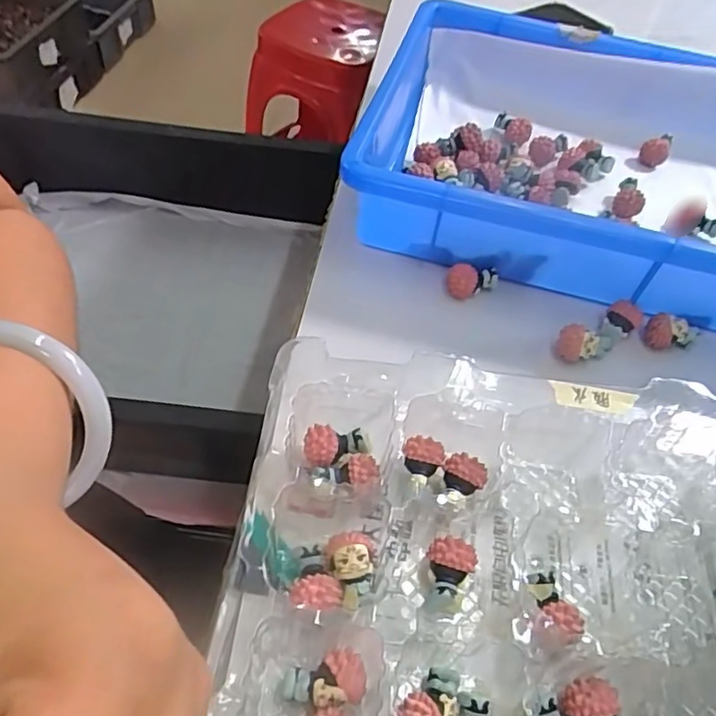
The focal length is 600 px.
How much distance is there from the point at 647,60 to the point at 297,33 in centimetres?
106.8

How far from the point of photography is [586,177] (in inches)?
17.38

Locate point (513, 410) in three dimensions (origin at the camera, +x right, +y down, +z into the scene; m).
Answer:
(0.079, 0.027, 0.305)

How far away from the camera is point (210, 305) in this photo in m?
0.74

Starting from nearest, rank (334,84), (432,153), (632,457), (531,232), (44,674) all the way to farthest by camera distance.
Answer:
(44,674), (632,457), (531,232), (432,153), (334,84)

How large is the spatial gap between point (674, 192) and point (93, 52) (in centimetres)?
209.5

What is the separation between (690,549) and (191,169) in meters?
0.70

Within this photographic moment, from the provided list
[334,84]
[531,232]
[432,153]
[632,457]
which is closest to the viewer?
[632,457]

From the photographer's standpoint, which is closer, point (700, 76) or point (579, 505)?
point (579, 505)

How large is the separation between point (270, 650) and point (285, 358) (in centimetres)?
11.8

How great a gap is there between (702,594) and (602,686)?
0.08m

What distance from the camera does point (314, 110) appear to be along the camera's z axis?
1.31m

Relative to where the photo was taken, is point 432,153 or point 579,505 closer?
point 579,505

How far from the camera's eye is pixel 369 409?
0.31 meters

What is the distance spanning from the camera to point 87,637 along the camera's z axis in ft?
0.29

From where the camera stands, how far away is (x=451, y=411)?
0.30 metres

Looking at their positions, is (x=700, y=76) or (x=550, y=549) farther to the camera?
(x=700, y=76)

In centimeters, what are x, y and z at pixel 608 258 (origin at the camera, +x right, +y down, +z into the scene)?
(13.7, -5.4, 33.4)

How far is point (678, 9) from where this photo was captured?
688 mm

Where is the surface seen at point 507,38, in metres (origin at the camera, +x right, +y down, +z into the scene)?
(0.117, -0.248, 0.481)

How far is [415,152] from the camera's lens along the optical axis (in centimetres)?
43.5

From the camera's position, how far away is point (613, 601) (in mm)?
254

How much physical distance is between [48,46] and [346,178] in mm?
1868
